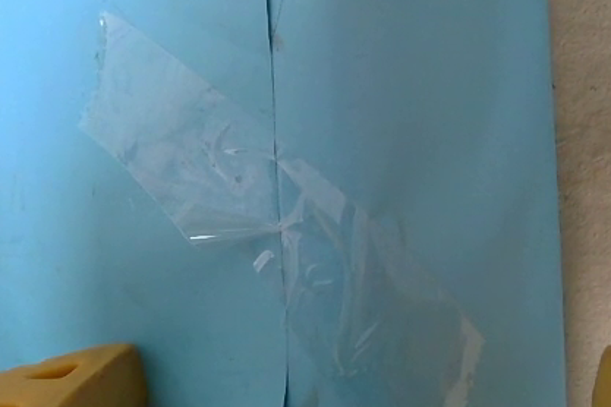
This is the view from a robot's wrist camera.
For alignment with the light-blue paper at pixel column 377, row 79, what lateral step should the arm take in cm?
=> right: 0.1
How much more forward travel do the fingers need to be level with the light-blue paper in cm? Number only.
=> 4.9
